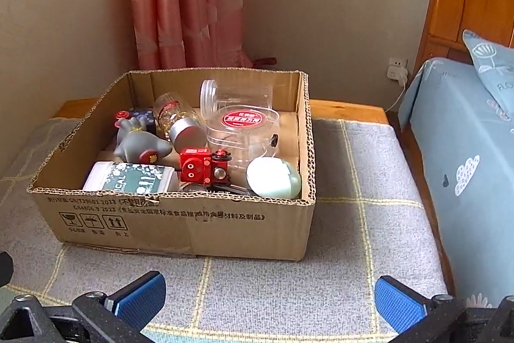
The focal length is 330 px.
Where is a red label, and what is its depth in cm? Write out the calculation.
Location: (237, 119)
Opposite edges: (221, 119), (263, 118)
Size in pixels = sqrt((263 - 221)^2 + (119 - 118)^2) = 42 px
Physical size ≈ 4.5 cm
Distance from the camera = focal length * physical size / size in pixels = 330 * 4.5 / 42 = 35.4 cm
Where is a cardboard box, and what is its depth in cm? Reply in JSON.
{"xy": [164, 223], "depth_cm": 25.3}
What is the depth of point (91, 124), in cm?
33.2
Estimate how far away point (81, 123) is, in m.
0.31
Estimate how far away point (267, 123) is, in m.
0.34
